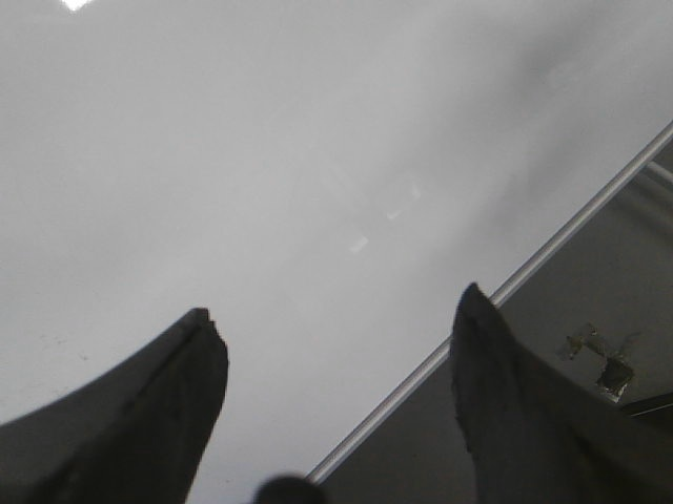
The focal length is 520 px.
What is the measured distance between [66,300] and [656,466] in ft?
1.047

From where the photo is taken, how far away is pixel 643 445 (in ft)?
0.228

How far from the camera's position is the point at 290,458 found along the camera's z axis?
1.423ft

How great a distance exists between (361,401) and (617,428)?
396mm

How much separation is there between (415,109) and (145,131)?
187 mm

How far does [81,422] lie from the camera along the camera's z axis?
7.3 cm

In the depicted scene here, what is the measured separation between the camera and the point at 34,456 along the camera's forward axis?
65mm

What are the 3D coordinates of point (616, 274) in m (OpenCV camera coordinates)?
(0.579, 0.091, 1.084)

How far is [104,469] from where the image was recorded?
0.071 m

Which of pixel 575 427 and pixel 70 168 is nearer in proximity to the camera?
pixel 575 427

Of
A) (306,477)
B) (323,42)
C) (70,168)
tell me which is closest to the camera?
(70,168)

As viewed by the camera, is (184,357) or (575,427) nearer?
(575,427)

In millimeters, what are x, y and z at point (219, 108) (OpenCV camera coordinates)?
(-72, -75, 317)

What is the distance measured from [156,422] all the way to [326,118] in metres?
0.286

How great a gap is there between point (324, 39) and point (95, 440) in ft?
0.993

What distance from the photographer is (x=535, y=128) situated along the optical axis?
436 mm

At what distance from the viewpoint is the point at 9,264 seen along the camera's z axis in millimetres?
292

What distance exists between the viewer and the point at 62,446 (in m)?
0.067

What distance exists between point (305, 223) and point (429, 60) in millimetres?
145

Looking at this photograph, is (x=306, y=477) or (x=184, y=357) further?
(x=306, y=477)

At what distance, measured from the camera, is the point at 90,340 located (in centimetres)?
32.7

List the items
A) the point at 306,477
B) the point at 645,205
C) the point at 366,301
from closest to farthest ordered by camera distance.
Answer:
the point at 366,301
the point at 306,477
the point at 645,205

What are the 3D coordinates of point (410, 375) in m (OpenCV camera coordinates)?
(0.066, 0.131, 0.468)
